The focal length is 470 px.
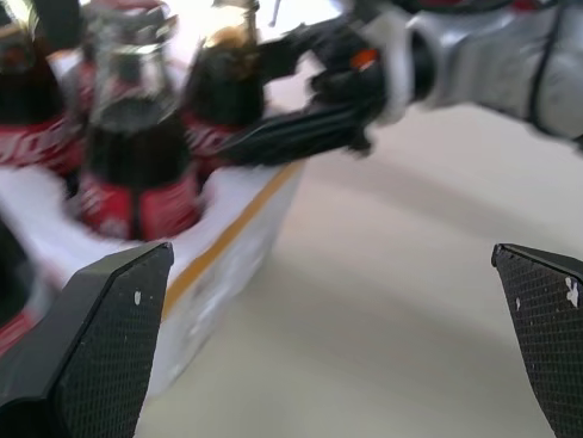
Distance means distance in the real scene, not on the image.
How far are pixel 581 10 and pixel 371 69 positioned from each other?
125 mm

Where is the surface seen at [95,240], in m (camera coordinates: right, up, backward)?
(-0.085, -0.009, -0.204)

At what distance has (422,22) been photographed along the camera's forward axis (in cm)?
27.0

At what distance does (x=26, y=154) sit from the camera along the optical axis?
0.225 meters

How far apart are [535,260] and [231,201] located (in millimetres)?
166

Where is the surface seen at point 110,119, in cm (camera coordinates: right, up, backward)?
(-7.4, 4.0, -19.2)

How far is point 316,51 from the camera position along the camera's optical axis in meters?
0.281

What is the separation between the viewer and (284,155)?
0.255 metres

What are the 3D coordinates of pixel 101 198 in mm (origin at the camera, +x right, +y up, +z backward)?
(-84, 9, -209)

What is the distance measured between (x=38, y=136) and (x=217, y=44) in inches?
3.86

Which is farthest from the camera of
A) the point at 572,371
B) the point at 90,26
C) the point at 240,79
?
the point at 240,79

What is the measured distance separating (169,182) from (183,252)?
32mm

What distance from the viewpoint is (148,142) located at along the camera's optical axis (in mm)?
197

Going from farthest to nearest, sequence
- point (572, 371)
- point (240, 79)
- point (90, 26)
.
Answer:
point (240, 79) > point (90, 26) > point (572, 371)

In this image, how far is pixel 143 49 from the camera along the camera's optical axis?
0.179 m

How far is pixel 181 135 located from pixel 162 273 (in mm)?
126

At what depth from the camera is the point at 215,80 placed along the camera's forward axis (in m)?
0.249

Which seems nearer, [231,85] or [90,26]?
[90,26]

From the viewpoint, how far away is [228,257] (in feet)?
0.797

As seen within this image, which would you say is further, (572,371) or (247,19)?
(247,19)

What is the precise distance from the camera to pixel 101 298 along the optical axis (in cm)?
6.9

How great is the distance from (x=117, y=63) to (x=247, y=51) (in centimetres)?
8.1
